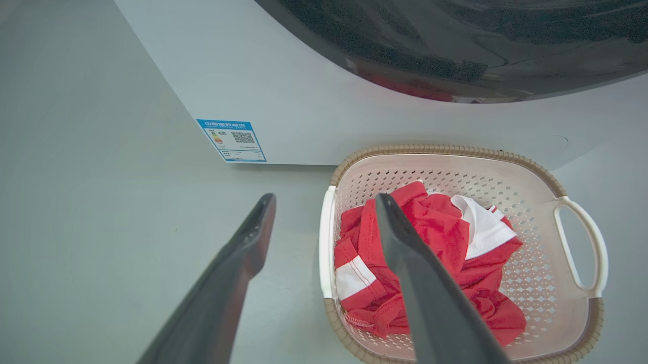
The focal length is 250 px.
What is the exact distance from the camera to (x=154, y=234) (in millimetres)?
415

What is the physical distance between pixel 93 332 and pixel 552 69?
652 millimetres

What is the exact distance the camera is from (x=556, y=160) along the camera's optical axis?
40.3 cm

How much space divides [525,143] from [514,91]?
17.7cm

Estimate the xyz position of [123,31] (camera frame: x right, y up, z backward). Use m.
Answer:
(-0.543, 0.436, -0.622)

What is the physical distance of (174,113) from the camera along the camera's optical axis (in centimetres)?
52.0

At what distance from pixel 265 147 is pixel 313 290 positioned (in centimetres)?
24.3

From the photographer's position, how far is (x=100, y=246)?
402 mm

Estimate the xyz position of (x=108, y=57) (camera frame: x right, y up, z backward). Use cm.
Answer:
(-54.3, 33.9, -58.1)

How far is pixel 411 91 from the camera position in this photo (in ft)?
0.775

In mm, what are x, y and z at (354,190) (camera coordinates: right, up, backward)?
(42, 3, -348)

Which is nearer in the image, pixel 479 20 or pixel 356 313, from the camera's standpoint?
pixel 479 20

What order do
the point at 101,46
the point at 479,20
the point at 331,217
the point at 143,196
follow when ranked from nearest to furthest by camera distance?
the point at 479,20 → the point at 331,217 → the point at 143,196 → the point at 101,46

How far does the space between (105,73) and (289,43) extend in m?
0.620

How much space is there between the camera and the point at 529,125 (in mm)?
317

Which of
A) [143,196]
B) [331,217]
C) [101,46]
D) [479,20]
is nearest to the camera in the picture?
[479,20]

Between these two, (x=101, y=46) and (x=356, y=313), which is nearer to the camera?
(x=356, y=313)

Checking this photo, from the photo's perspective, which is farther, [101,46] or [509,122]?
[101,46]

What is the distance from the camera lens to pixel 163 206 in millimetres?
437

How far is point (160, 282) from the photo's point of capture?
38.4 centimetres

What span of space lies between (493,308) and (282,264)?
0.303 metres

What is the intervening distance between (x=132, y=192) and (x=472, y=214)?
1.918ft

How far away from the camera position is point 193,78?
266mm
